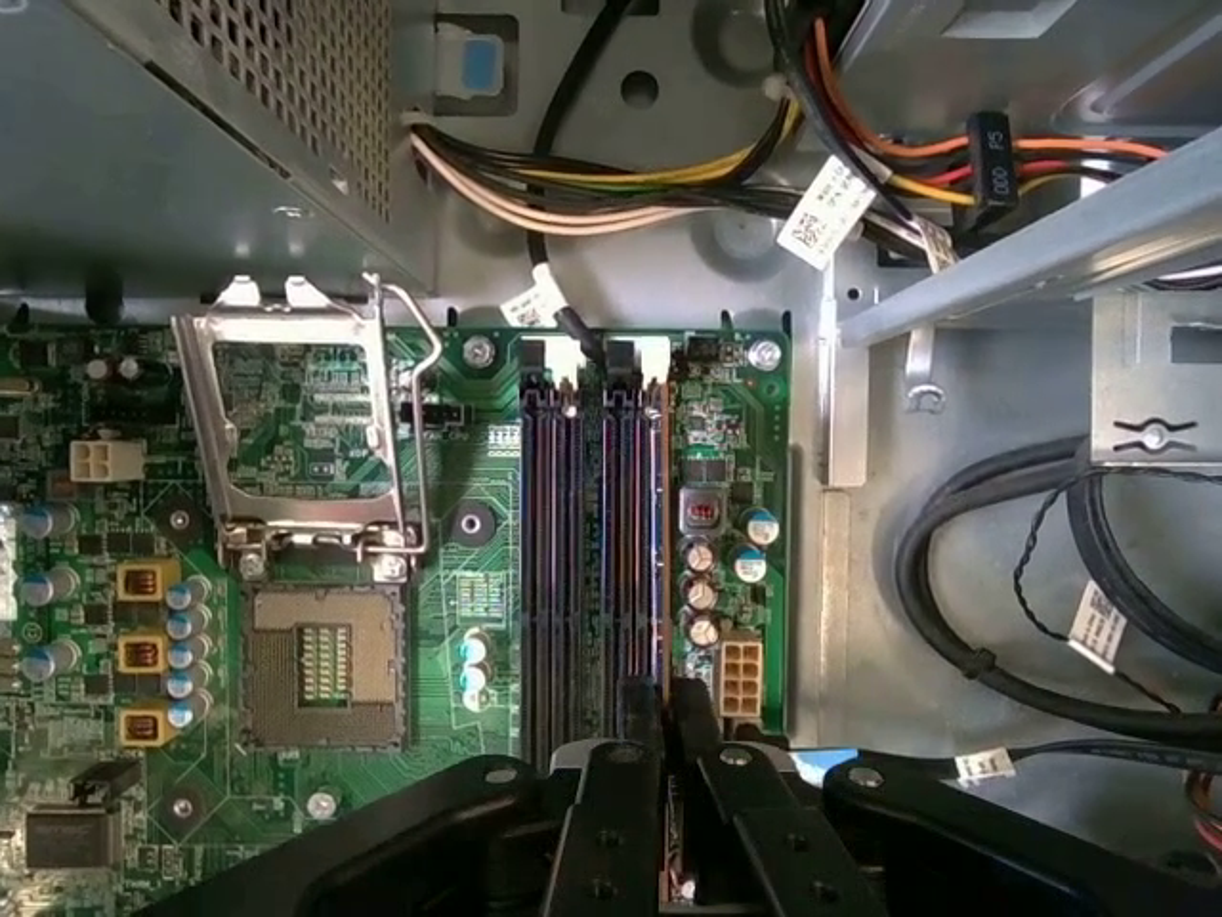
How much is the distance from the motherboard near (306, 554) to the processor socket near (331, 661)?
3 cm or so.
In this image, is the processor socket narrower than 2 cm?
no
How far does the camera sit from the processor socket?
Maybe 19 cm.
